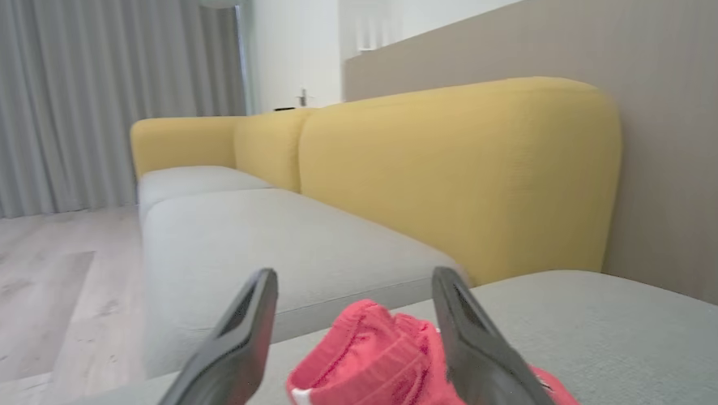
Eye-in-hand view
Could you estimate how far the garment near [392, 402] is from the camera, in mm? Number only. 207
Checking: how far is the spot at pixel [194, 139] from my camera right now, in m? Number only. 2.586
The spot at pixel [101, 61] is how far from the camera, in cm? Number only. 299.1
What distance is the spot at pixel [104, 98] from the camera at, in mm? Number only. 3025
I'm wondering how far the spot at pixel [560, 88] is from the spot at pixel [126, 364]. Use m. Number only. 1.186
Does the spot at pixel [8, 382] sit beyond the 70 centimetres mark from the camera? yes
